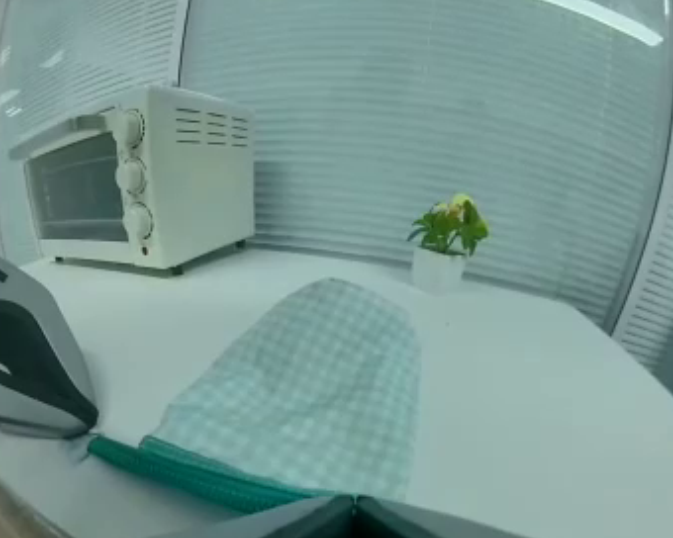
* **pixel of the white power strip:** Not in this picture
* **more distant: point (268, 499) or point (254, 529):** Point (268, 499)
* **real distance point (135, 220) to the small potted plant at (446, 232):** 44 cm
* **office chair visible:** N
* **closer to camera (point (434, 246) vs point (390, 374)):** Point (390, 374)
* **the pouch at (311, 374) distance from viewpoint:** 20 cm
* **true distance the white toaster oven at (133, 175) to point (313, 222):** 35 cm
